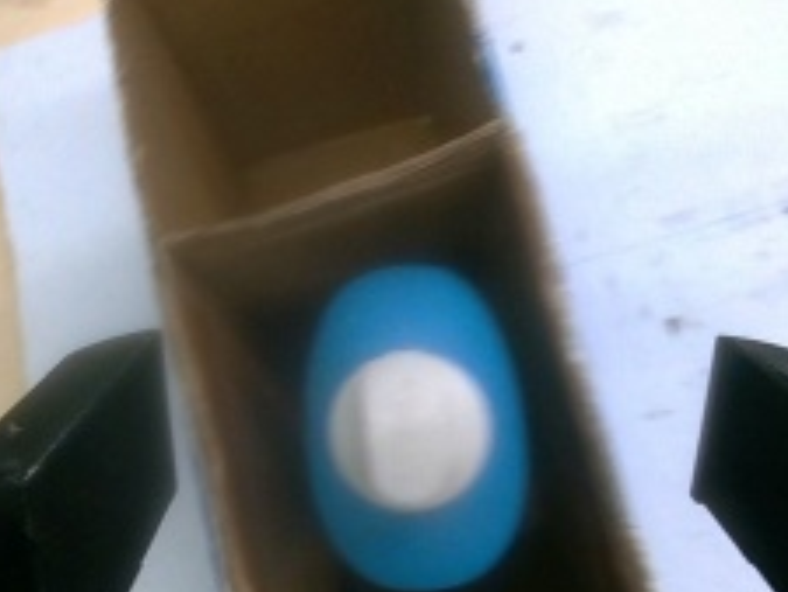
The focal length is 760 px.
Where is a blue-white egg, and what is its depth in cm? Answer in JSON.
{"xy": [415, 418], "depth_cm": 15.1}
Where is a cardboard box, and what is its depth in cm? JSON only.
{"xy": [320, 141], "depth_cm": 36.9}
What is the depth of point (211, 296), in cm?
22.5
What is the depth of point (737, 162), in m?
0.35
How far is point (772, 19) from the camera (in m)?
0.36
